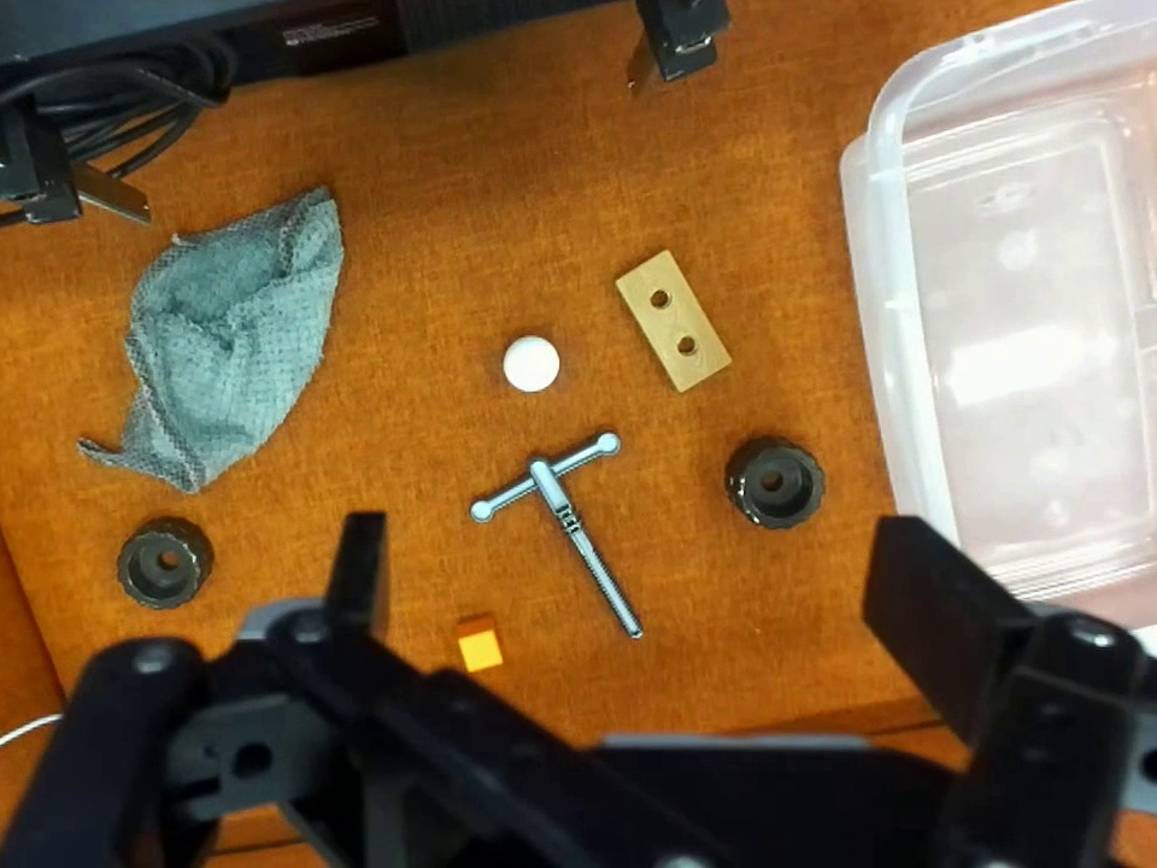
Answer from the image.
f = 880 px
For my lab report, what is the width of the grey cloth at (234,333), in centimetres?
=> Side to side, the width of the grey cloth at (234,333) is about 12.8 cm.
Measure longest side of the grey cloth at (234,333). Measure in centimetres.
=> Tip to tip, the grey cloth at (234,333) measures about 19.5 cm.
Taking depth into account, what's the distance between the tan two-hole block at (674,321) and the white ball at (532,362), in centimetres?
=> The segment joining the tan two-hole block at (674,321) and the white ball at (532,362) has a length of 9.4 cm.
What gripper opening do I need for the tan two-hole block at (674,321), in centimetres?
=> A gripper closing on the tan two-hole block at (674,321) needs an opening of about 4.0 cm.
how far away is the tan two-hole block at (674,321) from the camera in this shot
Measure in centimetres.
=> The tan two-hole block at (674,321) has a depth from the camera of 56.2 cm.
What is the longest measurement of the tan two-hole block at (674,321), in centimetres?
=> The longest visible dimension of the tan two-hole block at (674,321) is 8.5 cm.
